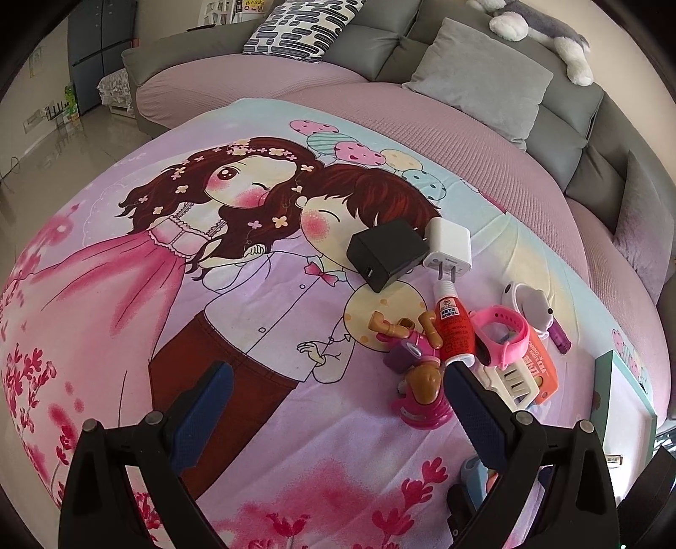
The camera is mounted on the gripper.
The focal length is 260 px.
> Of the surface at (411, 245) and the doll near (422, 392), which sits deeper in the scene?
surface at (411, 245)
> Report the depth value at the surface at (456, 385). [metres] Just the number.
0.097
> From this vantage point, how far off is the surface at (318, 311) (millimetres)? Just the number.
178
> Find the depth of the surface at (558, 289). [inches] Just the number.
9.5
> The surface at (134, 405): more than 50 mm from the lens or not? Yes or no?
Yes.
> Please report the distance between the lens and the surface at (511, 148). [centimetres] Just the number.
48.8
